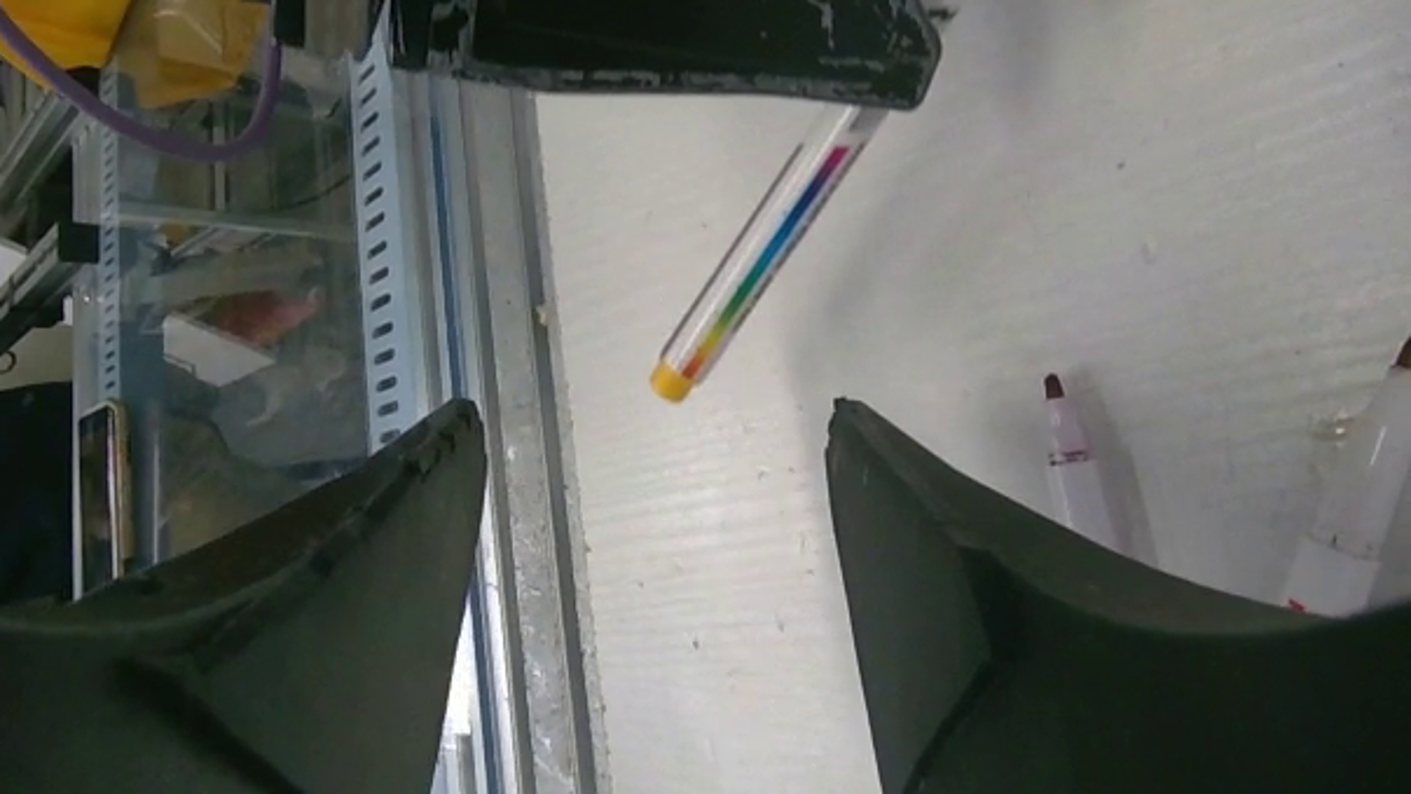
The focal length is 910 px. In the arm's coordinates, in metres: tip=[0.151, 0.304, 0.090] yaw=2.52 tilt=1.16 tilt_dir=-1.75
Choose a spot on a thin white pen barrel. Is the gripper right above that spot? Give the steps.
Thin white pen barrel: at (827, 153)
Where the gripper would land: (894, 413)
Error right in the image: about 0.016 m, after correcting for the viewing angle (in raw pixels, the point is left of the landing spot)
Error up in the image: about 0.047 m
Image right, in the arm's axes = (cos(yaw), sin(yaw)) = (cos(2.52), sin(2.52)) = (-0.813, 0.582)
Image up, in the arm's axes = (-sin(yaw), cos(yaw)) = (-0.582, -0.813)
Move = error right * image right + error up * image up = 0.016 * (-0.813, 0.582) + 0.047 * (-0.582, -0.813) = (-0.040, -0.029) m
New position = tip + move = (0.151, 0.304) + (-0.040, -0.029) = (0.111, 0.275) m
Length of the move = sqrt((-0.040)^2 + (-0.029)^2) = 0.049 m
Lined up (within 0.02 m)? 0.049 >= 0.02, so no
